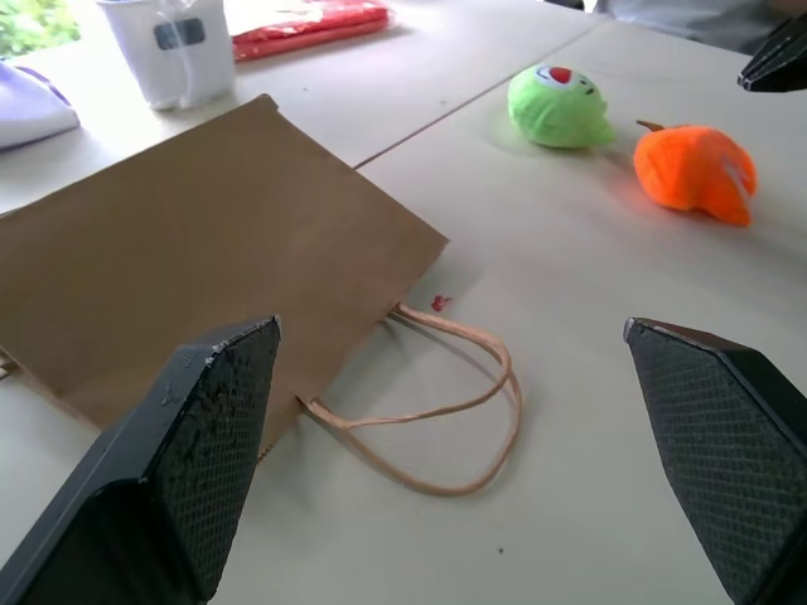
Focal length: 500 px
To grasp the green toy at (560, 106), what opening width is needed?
7.9 cm

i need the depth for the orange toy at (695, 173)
33.8 cm

